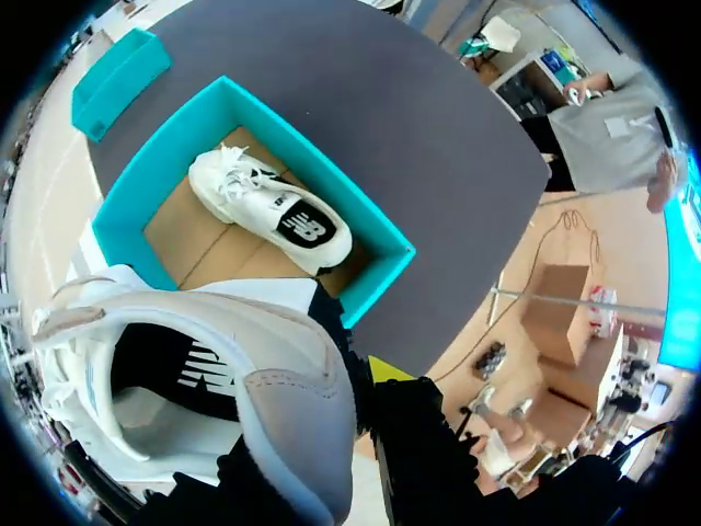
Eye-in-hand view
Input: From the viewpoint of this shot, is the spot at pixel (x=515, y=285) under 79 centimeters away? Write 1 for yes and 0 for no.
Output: 0
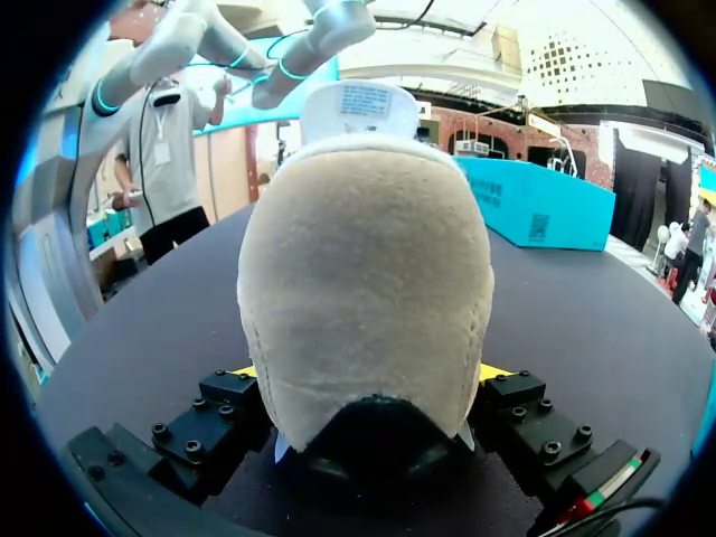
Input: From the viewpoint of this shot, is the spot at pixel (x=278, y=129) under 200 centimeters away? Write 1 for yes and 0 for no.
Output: 0
